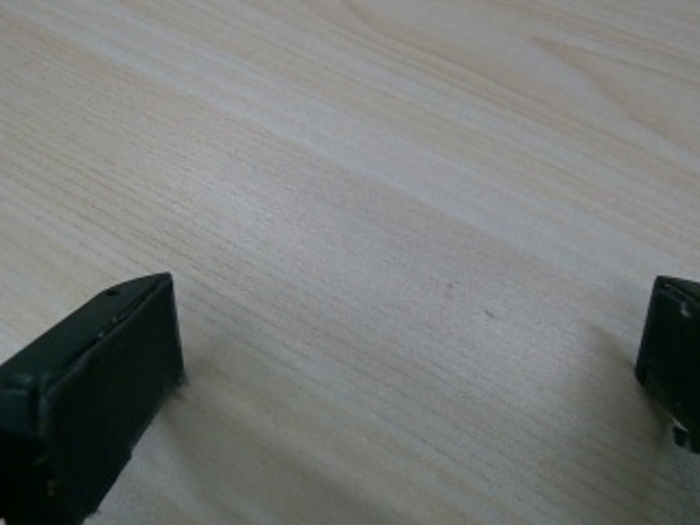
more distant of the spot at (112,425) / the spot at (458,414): The spot at (458,414)
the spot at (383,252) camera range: 11.0 cm
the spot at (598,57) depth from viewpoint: 13.7 cm
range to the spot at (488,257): 10.9 cm
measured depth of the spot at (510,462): 8.9 cm
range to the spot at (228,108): 13.2 cm
